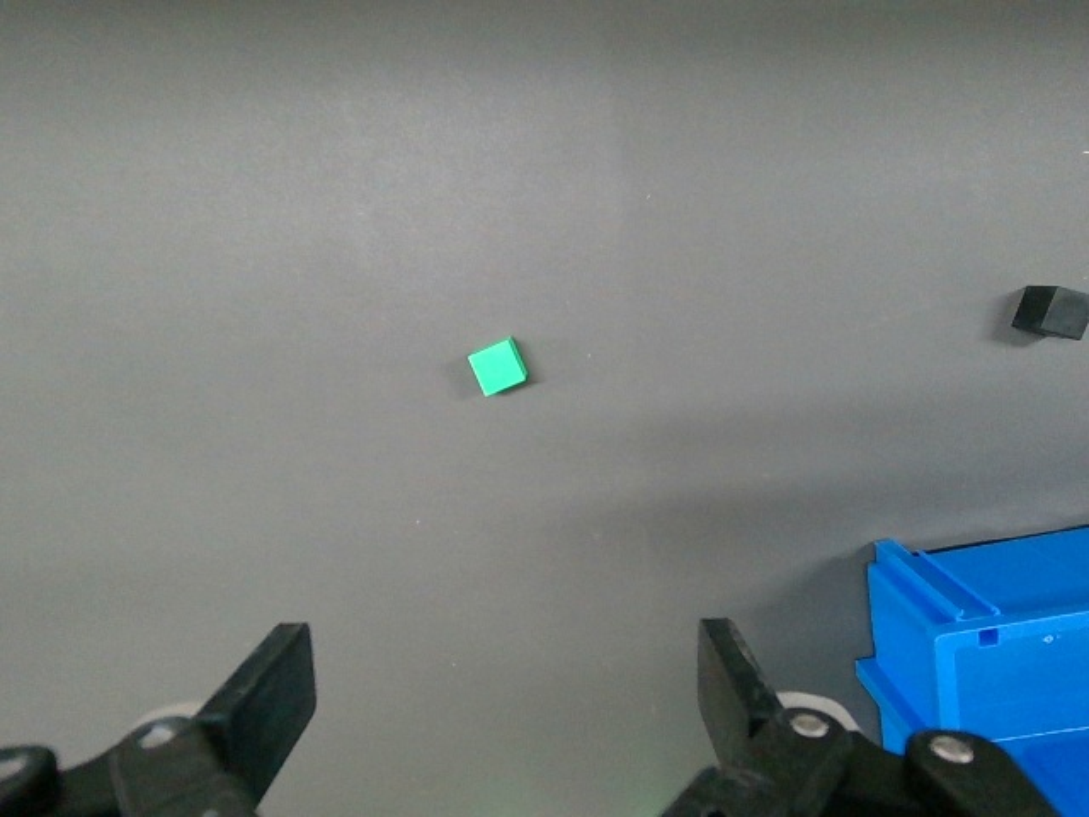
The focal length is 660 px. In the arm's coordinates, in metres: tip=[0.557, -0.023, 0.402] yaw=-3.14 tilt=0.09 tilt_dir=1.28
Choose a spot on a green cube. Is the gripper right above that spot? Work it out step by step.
Green cube: at (496, 366)
Where the gripper would land: (550, 404)
Error right in the image ~ -0.045 m
Error up in the image ~ 0.033 m
Image right, in the arm's axes = (cos(yaw), sin(yaw)) = (cos(-3.14), sin(-3.14)) = (-1.000, -0.002)
Image up, in the arm's axes = (-sin(yaw), cos(yaw)) = (0.002, -1.000)
Move = error right * image right + error up * image up = -0.045 * (-1.000, -0.002) + 0.033 * (0.002, -1.000) = (0.045, -0.033) m
New position = tip + move = (0.557, -0.023) + (0.045, -0.033) = (0.602, -0.056) m
Distance to move = sqrt(0.045**2 + (-0.033)**2) = 0.056 m
Lined up (within 0.02 m)? 0.056 >= 0.02, so no
